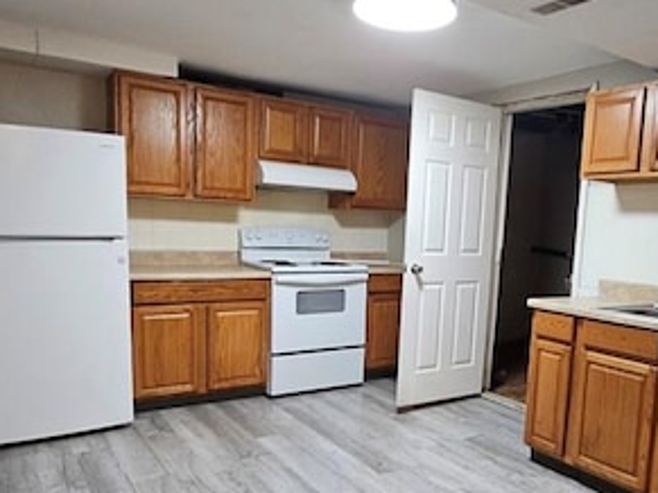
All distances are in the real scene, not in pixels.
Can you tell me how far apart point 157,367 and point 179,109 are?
1.57 m

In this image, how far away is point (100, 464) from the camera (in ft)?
9.60

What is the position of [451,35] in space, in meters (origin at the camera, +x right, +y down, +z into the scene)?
(0.63, -1.06, 3.08)

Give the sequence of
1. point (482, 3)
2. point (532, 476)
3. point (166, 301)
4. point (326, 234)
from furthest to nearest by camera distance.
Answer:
1. point (326, 234)
2. point (166, 301)
3. point (532, 476)
4. point (482, 3)

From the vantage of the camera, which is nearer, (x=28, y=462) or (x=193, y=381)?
(x=28, y=462)

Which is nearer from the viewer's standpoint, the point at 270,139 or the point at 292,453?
the point at 292,453

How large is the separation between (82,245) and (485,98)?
2.79 metres

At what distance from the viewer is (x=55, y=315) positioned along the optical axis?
126 inches

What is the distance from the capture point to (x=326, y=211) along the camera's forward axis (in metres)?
4.86

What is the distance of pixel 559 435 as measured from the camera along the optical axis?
2.77 meters

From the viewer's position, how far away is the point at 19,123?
3.78 metres

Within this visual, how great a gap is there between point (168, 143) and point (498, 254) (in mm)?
2260

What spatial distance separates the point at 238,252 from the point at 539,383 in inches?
95.2

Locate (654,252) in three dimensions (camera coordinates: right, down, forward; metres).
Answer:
(1.74, 0.03, 3.05)

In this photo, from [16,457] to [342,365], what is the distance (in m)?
2.01

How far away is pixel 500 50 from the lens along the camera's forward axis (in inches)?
130

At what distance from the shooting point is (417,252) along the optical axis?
3698 millimetres

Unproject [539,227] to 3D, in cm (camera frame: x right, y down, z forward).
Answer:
(217, -18, 600)

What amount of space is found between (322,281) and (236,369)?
0.80 m

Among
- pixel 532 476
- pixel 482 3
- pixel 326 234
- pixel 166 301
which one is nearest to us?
pixel 482 3

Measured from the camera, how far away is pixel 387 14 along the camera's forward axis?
2521mm

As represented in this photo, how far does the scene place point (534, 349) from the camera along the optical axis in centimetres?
294

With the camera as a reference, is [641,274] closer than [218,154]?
Yes
